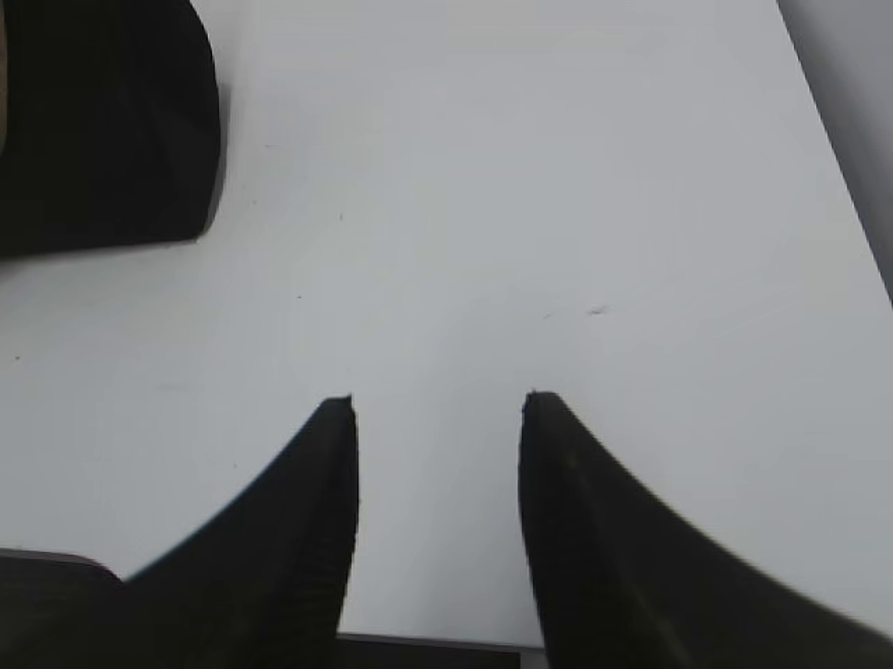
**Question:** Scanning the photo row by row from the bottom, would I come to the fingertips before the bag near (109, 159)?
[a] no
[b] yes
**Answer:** b

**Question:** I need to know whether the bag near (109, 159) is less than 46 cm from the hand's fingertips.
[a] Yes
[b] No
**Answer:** a

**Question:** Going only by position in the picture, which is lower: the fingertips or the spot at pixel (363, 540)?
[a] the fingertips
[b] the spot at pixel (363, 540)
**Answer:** b

